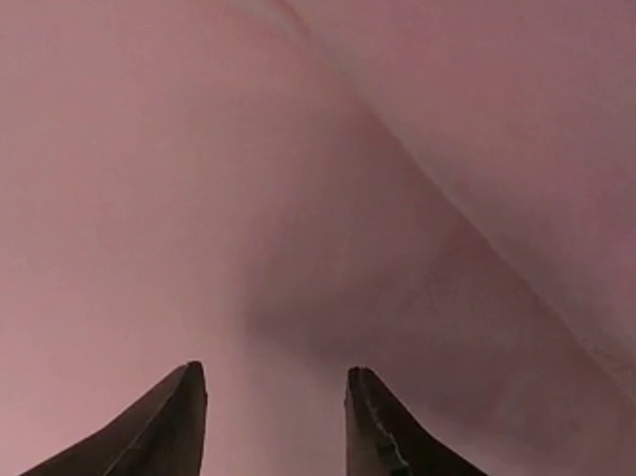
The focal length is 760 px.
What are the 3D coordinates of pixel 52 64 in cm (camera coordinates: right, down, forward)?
(-5.7, -3.7, 16.4)

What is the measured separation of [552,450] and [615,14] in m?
0.077

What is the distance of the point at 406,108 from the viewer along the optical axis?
13.0cm

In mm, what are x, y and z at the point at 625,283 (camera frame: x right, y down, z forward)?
(50, 7, 123)

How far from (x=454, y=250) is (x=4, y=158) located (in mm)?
112

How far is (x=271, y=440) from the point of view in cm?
17.3

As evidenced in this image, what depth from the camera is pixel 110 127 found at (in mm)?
162

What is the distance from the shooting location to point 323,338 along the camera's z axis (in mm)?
155

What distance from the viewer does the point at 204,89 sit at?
14.8cm

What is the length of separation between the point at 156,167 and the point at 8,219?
0.176 ft

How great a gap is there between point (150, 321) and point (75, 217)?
1.18 inches

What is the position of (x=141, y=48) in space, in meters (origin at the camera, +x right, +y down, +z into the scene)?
(-0.035, -0.037, 0.151)

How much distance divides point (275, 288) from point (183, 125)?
0.038m

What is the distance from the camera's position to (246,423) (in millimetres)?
174

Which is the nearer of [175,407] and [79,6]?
[175,407]

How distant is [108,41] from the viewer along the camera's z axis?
0.155 meters

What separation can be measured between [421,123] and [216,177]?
0.046m

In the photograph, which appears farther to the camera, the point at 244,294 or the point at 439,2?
the point at 244,294

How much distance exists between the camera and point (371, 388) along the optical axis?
0.132m

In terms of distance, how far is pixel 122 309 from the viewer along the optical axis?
18.1cm

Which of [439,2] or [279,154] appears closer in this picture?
[439,2]
